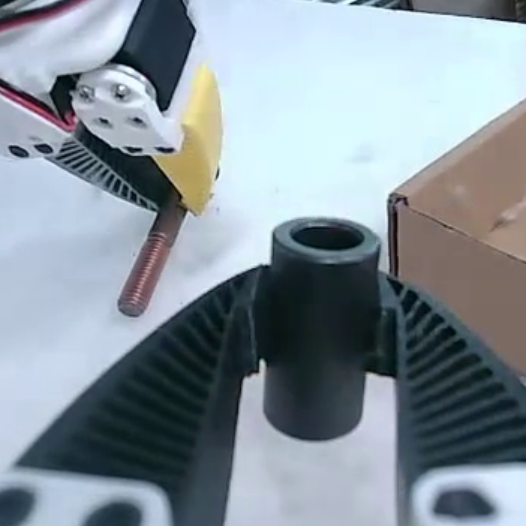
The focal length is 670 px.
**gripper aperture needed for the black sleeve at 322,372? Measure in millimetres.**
22 mm.

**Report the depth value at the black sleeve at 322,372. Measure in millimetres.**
120 mm.

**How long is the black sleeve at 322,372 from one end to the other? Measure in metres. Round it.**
0.04 m.

